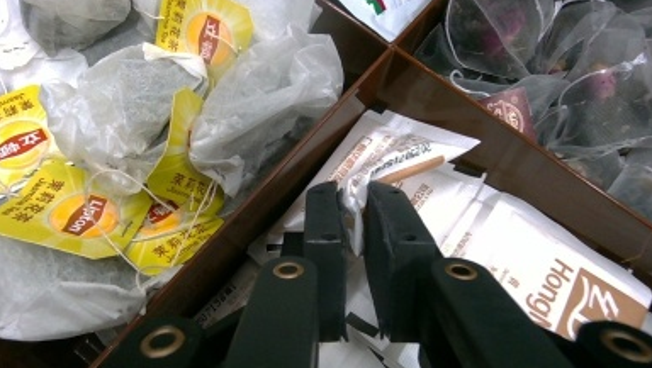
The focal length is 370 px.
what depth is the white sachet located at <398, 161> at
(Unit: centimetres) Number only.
10
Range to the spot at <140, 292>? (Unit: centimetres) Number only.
8
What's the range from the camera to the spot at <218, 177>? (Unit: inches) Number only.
4
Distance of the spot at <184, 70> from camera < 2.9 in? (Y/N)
N
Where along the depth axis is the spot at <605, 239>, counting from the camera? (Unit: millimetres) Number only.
116
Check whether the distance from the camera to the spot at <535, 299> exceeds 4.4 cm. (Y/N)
Y
